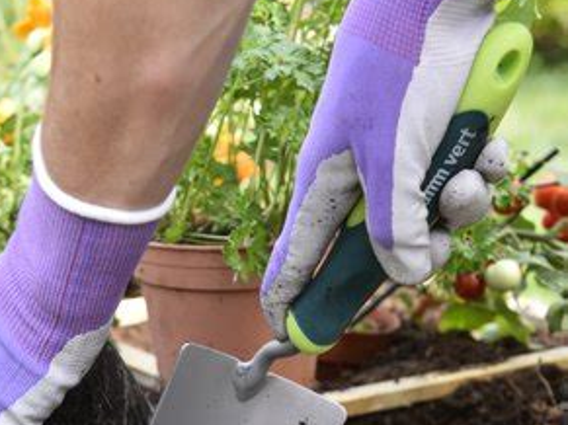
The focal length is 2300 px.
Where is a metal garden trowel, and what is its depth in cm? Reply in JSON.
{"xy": [323, 307], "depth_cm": 110.3}
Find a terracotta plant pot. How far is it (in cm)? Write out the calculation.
Position in the image: (205, 309)
Endpoints: (141, 264), (313, 381)
Span in pixels = sqrt((313 - 141)^2 + (381 - 264)^2) = 208 px
Real span: about 11.9 cm
Distance from the camera = focal length * real span / span in pixels = 2300 * 11.9 / 208 = 131.6 cm
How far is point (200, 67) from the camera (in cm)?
97.2
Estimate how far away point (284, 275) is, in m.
1.101
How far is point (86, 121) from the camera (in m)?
0.991
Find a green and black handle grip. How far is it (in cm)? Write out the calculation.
Position in the image: (451, 156)
Endpoints: (299, 351), (533, 0)
Span in pixels = sqrt((533 - 299)^2 + (351 - 0)^2) = 422 px
Real span: about 20.0 cm
Distance from the camera = focal length * real span / span in pixels = 2300 * 20.0 / 422 = 109.0 cm
